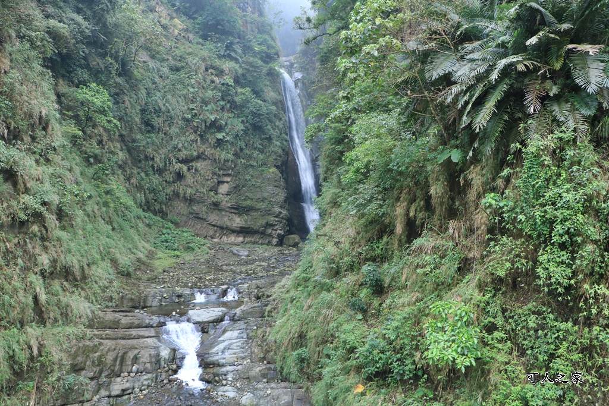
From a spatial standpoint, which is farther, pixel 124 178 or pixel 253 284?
pixel 124 178

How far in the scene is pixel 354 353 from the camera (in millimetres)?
7258

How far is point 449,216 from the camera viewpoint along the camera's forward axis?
25.1 ft

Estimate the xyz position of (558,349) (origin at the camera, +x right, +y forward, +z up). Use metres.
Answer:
(3.40, 4.84, -1.96)

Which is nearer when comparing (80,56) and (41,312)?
(41,312)

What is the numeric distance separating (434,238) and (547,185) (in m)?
2.38

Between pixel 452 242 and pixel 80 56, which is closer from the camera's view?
pixel 452 242

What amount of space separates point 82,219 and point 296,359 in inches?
384

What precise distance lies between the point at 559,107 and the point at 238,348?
31.7 feet

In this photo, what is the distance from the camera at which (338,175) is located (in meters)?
14.2

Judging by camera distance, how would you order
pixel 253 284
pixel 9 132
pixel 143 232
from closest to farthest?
pixel 9 132 → pixel 253 284 → pixel 143 232

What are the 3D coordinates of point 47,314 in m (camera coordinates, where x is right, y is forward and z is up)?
(-6.73, 9.49, -2.92)

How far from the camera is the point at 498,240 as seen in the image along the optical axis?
630 centimetres

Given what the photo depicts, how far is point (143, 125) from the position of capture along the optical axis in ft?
70.9

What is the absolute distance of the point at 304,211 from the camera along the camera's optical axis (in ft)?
89.4

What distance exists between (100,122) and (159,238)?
6661 millimetres

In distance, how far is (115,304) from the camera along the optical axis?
1170cm

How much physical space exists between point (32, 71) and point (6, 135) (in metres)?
3.50

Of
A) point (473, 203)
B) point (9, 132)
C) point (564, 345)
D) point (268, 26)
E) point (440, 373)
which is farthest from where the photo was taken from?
point (268, 26)

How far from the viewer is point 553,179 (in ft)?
17.7

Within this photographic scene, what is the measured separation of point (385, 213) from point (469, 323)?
3.99 metres

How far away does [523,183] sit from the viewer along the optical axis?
18.2 feet

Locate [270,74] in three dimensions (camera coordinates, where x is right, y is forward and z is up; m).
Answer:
(-2.83, 30.48, 10.86)
